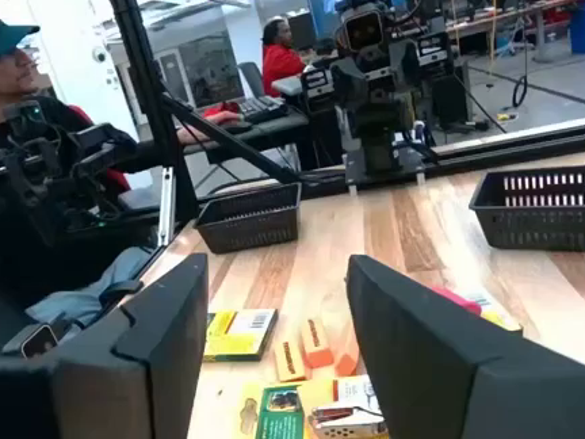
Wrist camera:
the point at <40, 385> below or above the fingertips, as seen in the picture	below
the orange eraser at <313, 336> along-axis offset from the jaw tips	24.1 cm
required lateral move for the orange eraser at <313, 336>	right
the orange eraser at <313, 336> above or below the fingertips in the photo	below
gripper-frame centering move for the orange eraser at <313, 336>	right by 5.8 cm, down by 20.7 cm
